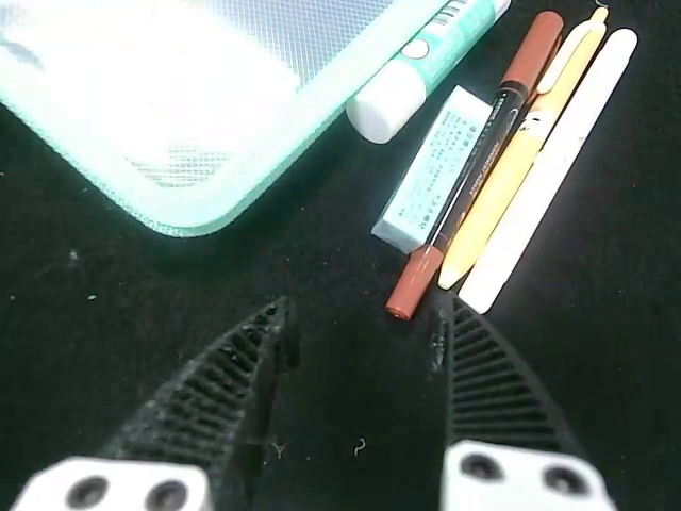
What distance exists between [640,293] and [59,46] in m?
0.226

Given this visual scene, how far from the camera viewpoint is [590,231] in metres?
0.186

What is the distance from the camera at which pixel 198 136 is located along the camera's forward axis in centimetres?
16.5

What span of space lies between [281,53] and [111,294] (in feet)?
0.339

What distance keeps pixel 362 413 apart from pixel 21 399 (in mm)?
100

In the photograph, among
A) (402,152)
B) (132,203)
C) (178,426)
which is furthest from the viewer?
(402,152)

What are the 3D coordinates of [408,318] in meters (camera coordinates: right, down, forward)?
(0.024, 0.023, 0.159)

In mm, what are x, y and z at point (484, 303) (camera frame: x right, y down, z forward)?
(51, 19, 163)

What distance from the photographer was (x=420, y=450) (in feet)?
0.510

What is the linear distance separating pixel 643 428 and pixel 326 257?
128mm

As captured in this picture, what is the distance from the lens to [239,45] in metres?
0.176

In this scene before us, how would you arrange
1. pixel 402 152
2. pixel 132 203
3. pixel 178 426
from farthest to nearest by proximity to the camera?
pixel 402 152 → pixel 132 203 → pixel 178 426

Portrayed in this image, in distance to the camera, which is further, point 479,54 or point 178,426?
point 479,54

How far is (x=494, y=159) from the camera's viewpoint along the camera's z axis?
17.3 centimetres

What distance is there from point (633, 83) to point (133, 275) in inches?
8.42

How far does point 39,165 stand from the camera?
0.507 feet

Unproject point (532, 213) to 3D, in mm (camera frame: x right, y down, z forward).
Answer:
(69, -12, 169)

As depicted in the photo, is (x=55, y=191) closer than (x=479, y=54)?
Yes

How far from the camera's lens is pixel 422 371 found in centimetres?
16.3

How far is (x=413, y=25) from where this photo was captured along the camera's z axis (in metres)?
0.168

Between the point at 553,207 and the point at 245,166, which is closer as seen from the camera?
the point at 245,166

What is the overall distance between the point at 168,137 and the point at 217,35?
4.4 centimetres

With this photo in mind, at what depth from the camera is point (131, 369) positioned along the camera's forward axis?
14.6 centimetres
